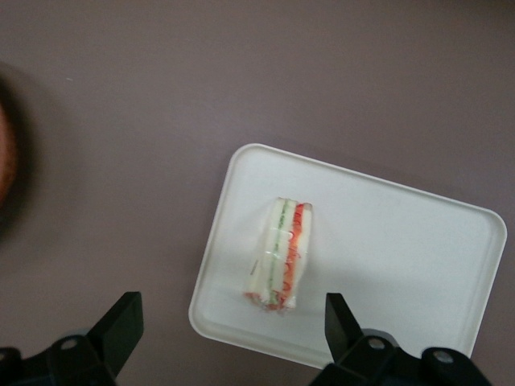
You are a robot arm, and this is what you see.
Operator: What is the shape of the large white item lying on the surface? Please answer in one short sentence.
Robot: It is rectangular with rounded corners.
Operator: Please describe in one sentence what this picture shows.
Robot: The picture shows a wrapped item resembling a sandwich, with white, green and red-orange stripes, resting on a white tray on a greyish-brown surface, with two black gripper fingers at the bottom and part of a brownish-orange object at the left edge.
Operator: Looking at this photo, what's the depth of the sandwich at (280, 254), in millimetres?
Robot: 352
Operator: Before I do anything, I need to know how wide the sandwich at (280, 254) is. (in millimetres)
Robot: 54
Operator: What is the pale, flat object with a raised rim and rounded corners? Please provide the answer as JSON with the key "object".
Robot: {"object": "tray"}
